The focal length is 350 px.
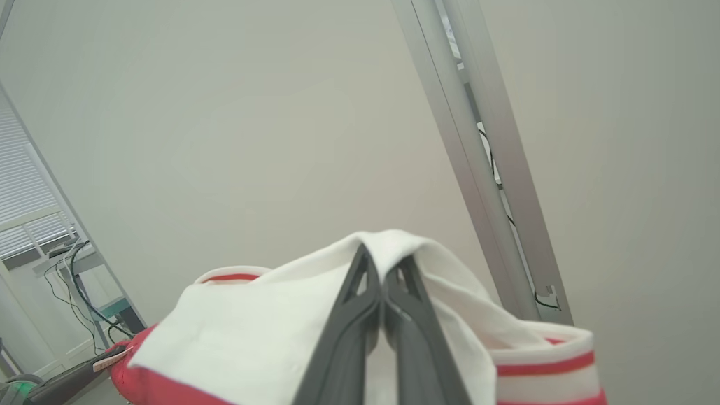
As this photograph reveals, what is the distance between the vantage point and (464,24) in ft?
1.070

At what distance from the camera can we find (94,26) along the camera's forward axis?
0.601 m

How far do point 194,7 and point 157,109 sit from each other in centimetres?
20.5

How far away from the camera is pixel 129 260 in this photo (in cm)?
90.7

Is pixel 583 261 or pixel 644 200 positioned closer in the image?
pixel 644 200

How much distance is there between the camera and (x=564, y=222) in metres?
0.350

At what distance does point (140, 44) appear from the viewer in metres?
0.561

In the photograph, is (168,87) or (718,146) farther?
(168,87)

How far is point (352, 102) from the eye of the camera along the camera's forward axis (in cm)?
41.3

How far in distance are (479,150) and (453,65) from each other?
0.303ft

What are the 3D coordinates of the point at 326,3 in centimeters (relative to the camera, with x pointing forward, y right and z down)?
(38.1, -3.7, -22.2)

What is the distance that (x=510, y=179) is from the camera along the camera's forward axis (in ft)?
1.183

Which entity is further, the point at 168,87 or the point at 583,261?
the point at 168,87

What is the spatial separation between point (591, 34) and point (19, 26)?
3.381ft

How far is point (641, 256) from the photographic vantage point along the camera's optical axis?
32.3 cm

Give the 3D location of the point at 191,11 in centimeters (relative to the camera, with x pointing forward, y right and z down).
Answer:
(48.4, -23.6, -26.7)

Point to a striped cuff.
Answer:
(547, 365)

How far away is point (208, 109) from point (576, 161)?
0.504m
